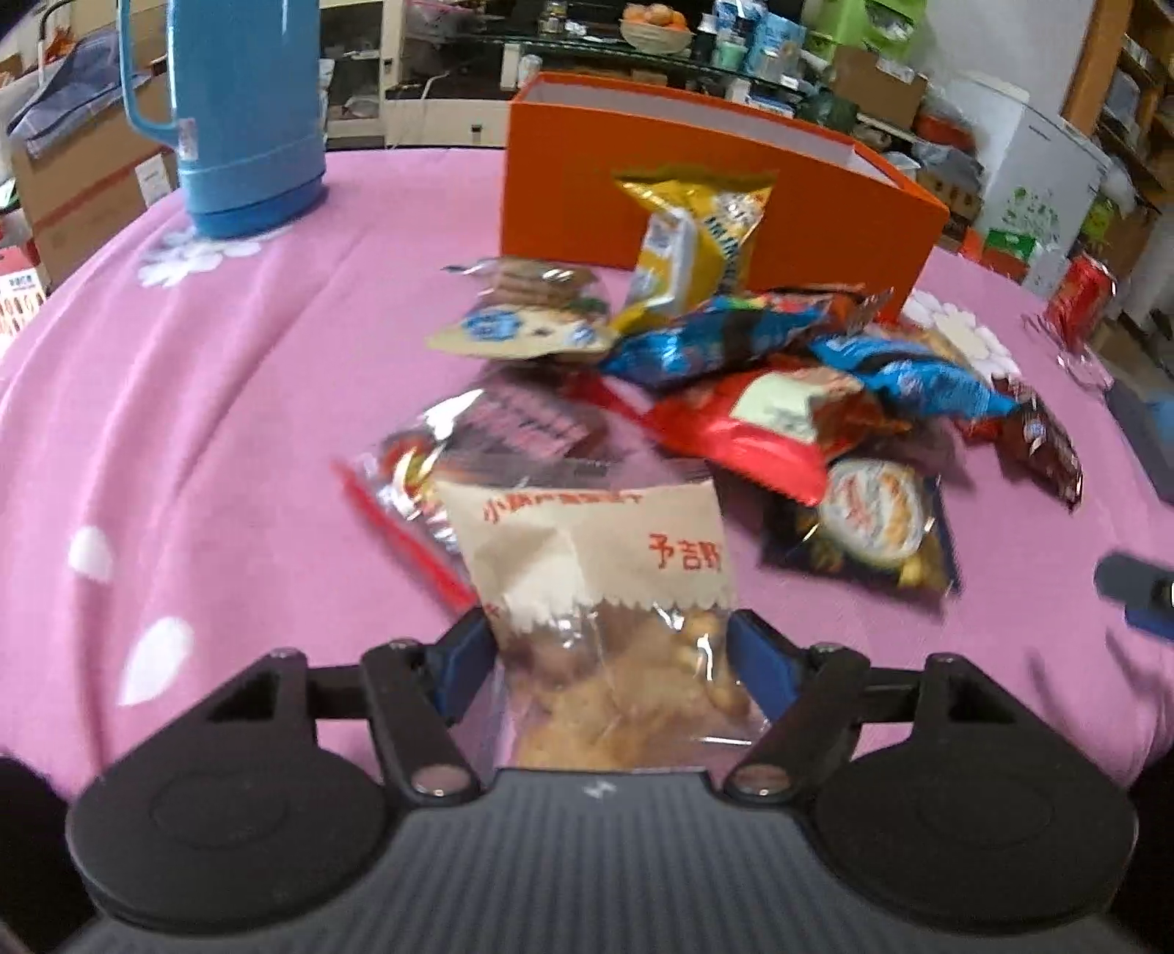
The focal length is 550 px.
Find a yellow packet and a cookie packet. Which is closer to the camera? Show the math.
Yellow packet: at (703, 223), depth ≈ 24.1 cm
Cookie packet: at (596, 568), depth ≈ 13.6 cm
Depths: 13.6 < 24.1
Closer to the camera: cookie packet
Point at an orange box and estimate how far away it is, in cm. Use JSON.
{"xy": [845, 216], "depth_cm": 29.1}
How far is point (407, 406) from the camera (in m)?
0.227
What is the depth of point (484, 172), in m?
0.434
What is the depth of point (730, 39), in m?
1.193
